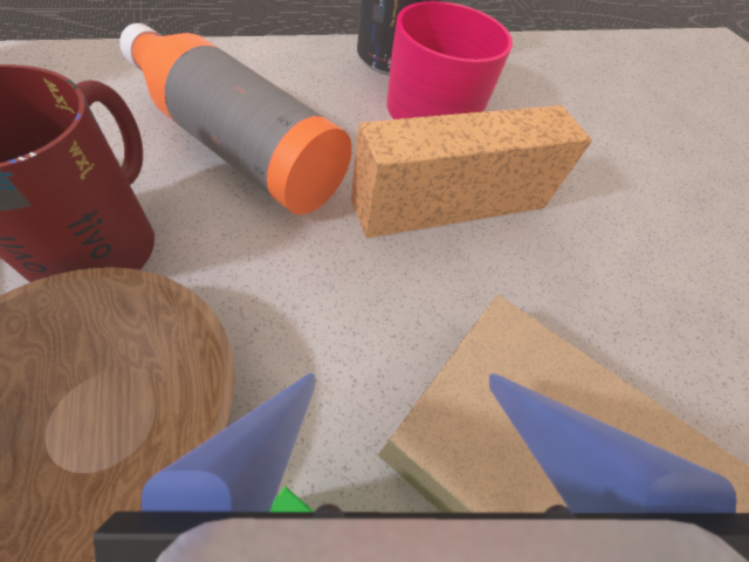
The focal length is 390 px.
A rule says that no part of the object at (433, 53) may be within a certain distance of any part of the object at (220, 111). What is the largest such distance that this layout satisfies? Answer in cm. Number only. 8.5
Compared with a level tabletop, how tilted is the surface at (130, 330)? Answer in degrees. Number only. 37
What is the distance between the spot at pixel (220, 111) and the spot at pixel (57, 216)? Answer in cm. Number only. 10.8
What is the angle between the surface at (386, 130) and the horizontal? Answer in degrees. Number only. 0
